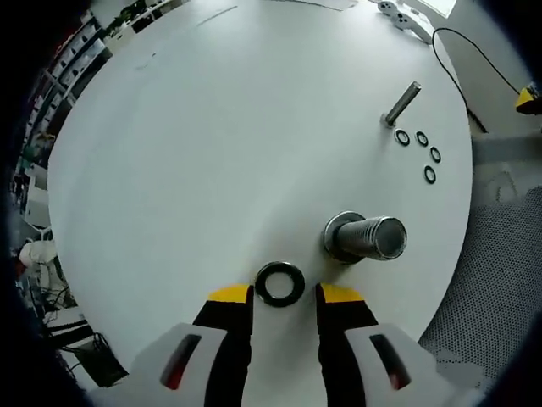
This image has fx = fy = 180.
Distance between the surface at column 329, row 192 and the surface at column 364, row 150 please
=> 5.3cm
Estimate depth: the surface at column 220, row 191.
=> 13.8cm
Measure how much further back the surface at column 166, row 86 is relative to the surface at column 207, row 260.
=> 3.5cm
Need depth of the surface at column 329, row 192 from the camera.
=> 13.6cm
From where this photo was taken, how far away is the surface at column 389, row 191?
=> 13.5cm
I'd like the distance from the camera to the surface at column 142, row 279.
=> 12.5cm
